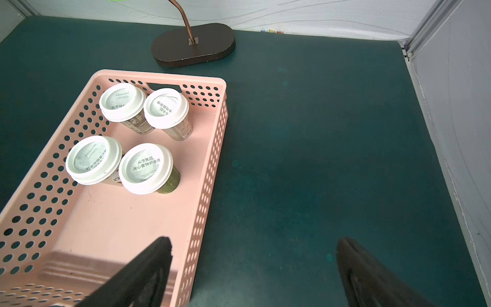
Input: Am I closer to the pink basket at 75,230 or to the white-lidded yogurt cup at 166,107?
Output: The white-lidded yogurt cup.
Input: How far should you strafe to line up with the yogurt lid at 94,157?
Output: Left by 24.4 cm.
Input: How far forward until the jaws are level with the yogurt lid at 94,157?
Output: 16.9 cm.
